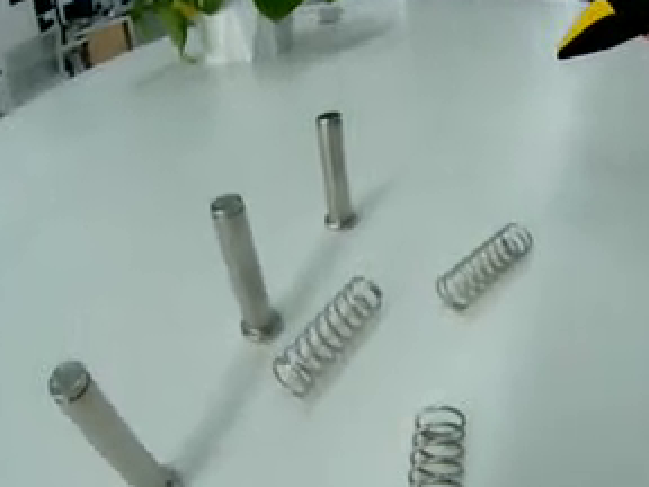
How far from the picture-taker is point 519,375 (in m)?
0.15

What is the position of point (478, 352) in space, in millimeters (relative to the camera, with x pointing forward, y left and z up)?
(163, -56, -39)

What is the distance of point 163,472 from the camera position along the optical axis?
132 millimetres

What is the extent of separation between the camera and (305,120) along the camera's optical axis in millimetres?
388

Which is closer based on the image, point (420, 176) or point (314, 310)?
point (314, 310)

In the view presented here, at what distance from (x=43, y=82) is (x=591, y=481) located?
344.9 centimetres

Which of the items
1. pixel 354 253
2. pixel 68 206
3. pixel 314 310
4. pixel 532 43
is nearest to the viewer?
pixel 314 310

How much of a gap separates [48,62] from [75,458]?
3368 mm

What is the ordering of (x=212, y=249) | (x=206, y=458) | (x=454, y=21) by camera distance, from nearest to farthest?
1. (x=206, y=458)
2. (x=212, y=249)
3. (x=454, y=21)

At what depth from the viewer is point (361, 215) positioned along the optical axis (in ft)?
0.82

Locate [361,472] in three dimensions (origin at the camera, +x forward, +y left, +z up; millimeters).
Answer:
(132, -10, -68)

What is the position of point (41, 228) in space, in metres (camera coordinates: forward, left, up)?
(0.316, 0.215, 0.021)

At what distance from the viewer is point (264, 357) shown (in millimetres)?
177

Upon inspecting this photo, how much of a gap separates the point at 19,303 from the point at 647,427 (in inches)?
12.44

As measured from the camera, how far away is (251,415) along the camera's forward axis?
15.6 centimetres

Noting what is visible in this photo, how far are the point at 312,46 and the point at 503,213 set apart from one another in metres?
0.53

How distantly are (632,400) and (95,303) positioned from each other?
9.62 inches

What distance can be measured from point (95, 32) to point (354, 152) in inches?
178.31

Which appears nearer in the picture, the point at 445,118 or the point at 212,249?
the point at 212,249

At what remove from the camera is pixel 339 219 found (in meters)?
0.24

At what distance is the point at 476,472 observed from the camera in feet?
0.41

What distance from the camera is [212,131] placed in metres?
0.40

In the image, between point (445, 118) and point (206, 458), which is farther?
point (445, 118)
